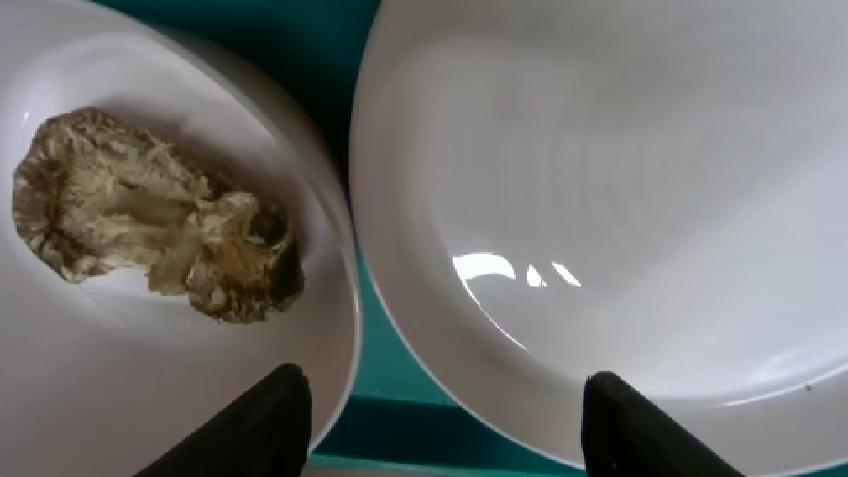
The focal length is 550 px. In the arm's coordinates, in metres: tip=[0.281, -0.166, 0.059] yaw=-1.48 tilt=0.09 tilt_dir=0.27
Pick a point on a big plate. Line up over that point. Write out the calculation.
Big plate: pixel (665, 165)
Where the gripper would land: (448, 244)
Gap right in the image ≈ 0.056 m
Gap up in the image ≈ 0.024 m
Image right, in the arm's axes = (cos(yaw), sin(yaw)) = (cos(-1.48), sin(-1.48)) = (0.091, -0.996)
Image up, in the arm's axes = (-sin(yaw), cos(yaw)) = (0.996, 0.091)
Move = gap right × image right + gap up × image up = 0.056 × (0.091, -0.996) + 0.024 × (0.996, 0.091) = (0.029, -0.054) m
Goal = tip + move = (0.281, -0.166) + (0.029, -0.054) = (0.310, -0.220) m
Length of the move = √(0.029² + (-0.054)²) = 0.061 m
Lined up already (within 0.02 m)? 0.061 ≥ 0.02, so no
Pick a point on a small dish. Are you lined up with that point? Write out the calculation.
Small dish: pixel (10, 351)
Where the gripper would land: (448, 244)
Gap right in the image ≈ -0.119 m
Gap up in the image ≈ -0.027 m
Image right, in the arm's axes = (cos(yaw), sin(yaw)) = (cos(-1.48), sin(-1.48)) = (0.091, -0.996)
Image up, in the arm's axes = (-sin(yaw), cos(yaw)) = (0.996, 0.091)
Move = gap right × image right + gap up × image up = -0.119 × (0.091, -0.996) + (-0.027) × (0.996, 0.091) = (-0.038, 0.116) m
Goal = tip + move = (0.281, -0.166) + (-0.038, 0.116) = (0.243, -0.050) m
Length of the move = √((-0.038)² + 0.116²) = 0.122 m
Lined up (within 0.02 m)? 0.122 ≥ 0.02, so no
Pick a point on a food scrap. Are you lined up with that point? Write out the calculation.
Food scrap: pixel (153, 225)
Where the gripper would land: (448, 244)
Gap right in the image ≈ -0.072 m
Gap up in the image ≈ 0.012 m
Image right, in the arm's axes = (cos(yaw), sin(yaw)) = (cos(-1.48), sin(-1.48)) = (0.091, -0.996)
Image up, in the arm's axes = (-sin(yaw), cos(yaw)) = (0.996, 0.091)
Move = gap right × image right + gap up × image up = -0.072 × (0.091, -0.996) + 0.012 × (0.996, 0.091) = (0.005, 0.073) m
Goal = tip + move = (0.281, -0.166) + (0.005, 0.073) = (0.286, -0.093) m
Length of the move = √(0.005² + 0.073²) = 0.073 m
Lined up (within 0.02 m)? 0.073 ≥ 0.02, so no
